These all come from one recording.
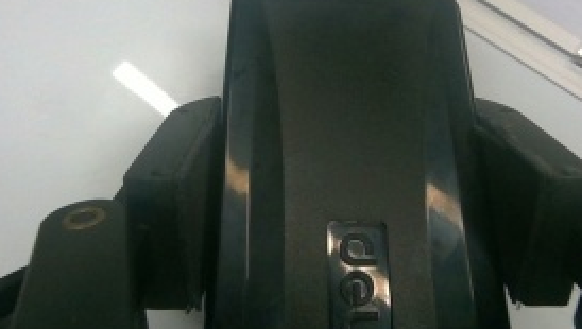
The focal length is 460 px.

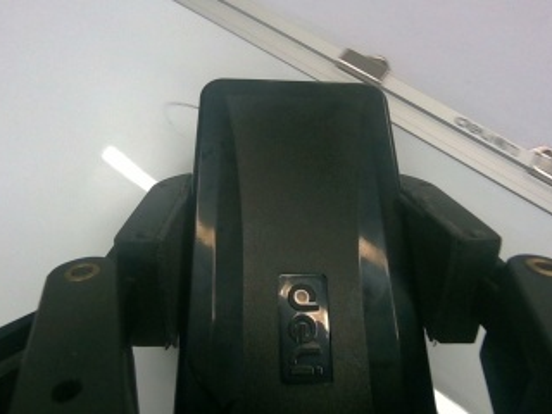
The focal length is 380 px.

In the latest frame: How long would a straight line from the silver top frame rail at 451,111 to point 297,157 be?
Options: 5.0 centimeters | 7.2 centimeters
7.2 centimeters
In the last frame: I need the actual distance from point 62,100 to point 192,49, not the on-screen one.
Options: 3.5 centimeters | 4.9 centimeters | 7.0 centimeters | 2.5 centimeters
4.9 centimeters
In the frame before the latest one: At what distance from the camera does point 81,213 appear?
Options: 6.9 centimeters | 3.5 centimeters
6.9 centimeters
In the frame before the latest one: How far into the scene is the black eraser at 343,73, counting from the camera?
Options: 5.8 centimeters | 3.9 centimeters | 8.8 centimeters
8.8 centimeters
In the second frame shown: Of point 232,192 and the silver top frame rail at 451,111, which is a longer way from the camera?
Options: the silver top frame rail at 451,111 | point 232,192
the silver top frame rail at 451,111
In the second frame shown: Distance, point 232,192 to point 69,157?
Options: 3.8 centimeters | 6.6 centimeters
6.6 centimeters
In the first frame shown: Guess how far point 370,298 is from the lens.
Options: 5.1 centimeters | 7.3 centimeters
7.3 centimeters
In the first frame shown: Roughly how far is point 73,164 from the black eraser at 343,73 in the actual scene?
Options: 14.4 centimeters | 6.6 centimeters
6.6 centimeters
